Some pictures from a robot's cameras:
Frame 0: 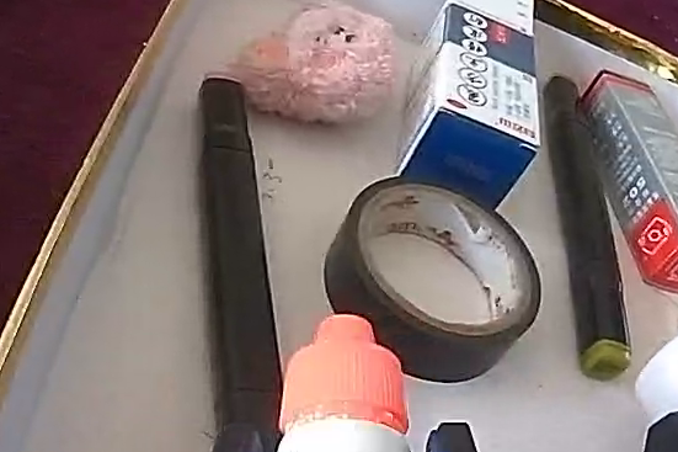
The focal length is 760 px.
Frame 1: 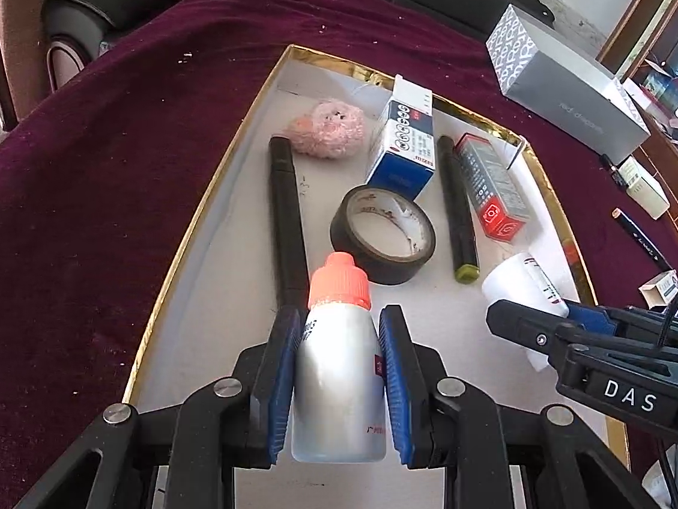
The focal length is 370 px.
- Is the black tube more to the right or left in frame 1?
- Right.
